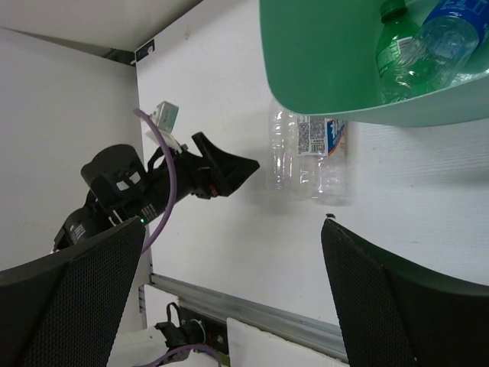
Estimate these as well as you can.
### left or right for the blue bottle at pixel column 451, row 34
right

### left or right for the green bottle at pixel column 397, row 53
right

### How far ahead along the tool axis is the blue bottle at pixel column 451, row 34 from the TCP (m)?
0.243 meters

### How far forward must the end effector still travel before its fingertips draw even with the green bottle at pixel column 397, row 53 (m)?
0.283 meters

